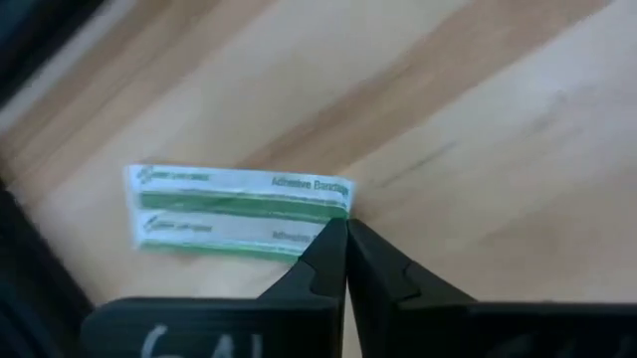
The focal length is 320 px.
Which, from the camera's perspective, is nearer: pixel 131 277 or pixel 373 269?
pixel 373 269

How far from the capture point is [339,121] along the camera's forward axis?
8.1cm

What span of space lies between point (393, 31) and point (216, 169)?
63mm

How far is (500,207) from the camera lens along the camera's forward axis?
0.079m

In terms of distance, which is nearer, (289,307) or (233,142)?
(289,307)

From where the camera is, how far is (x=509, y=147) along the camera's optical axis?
0.076m

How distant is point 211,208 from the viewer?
0.102 meters

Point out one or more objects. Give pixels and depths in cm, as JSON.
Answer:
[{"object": "narrow green-and-white bandage packet", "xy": [239, 211], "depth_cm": 10.0}]

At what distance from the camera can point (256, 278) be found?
104mm

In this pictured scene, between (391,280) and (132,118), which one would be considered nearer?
(391,280)

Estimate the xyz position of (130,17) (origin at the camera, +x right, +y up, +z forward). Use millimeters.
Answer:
(-54, 47, 91)

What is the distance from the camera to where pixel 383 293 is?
6.2 cm

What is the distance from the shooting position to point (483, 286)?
8.4 centimetres

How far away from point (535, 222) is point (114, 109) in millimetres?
121

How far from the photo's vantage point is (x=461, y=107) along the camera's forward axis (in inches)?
3.00

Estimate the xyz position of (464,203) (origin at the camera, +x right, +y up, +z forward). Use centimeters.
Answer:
(3.6, -0.5, 8.0)

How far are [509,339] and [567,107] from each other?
6.2cm

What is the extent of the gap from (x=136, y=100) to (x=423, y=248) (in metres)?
0.092
